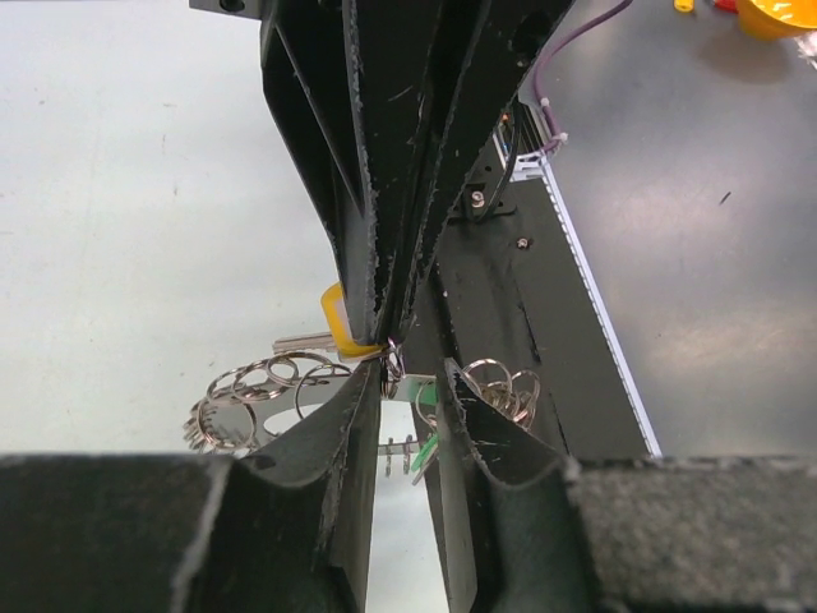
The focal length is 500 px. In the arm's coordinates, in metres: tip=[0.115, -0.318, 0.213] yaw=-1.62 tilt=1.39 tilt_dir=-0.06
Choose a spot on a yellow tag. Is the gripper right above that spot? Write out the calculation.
Yellow tag: at (333, 305)
Where the gripper would land: (406, 369)
Offset right in the image: about -0.023 m
Offset up in the image: about 0.016 m
Image right, in the arm's axes = (cos(yaw), sin(yaw)) = (cos(-1.62), sin(-1.62)) = (-0.049, -0.999)
Image up, in the arm's axes = (-sin(yaw), cos(yaw)) = (0.999, -0.049)
Move = offset right * image right + offset up * image up = -0.023 * (-0.049, -0.999) + 0.016 * (0.999, -0.049) = (0.017, 0.022) m
New position = tip + move = (0.115, -0.318) + (0.017, 0.022) = (0.132, -0.296) m
Length of the move = sqrt(0.017^2 + 0.022^2) = 0.028 m
Lined up (within 0.02 m)? 0.028 >= 0.02, so no
